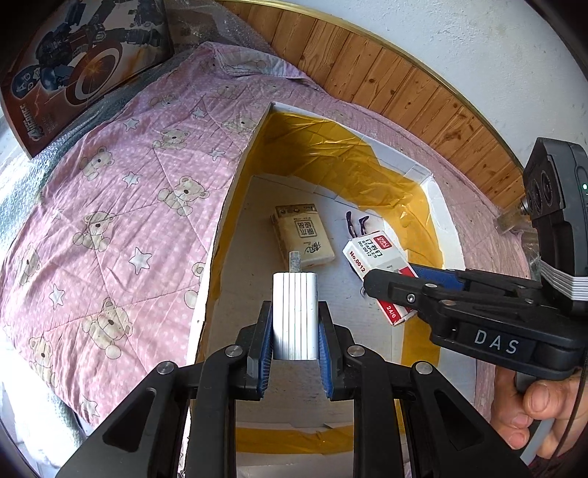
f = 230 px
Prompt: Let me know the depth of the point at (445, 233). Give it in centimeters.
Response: 21.6 centimeters.

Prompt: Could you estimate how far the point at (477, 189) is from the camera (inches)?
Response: 23.1 inches.

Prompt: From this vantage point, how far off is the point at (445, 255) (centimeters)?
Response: 20.9 centimeters.

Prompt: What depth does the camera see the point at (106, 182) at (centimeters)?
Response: 22.2 centimeters.

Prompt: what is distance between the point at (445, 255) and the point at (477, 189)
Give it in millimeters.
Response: 658 millimeters.

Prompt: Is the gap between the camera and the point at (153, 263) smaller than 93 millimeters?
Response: No.

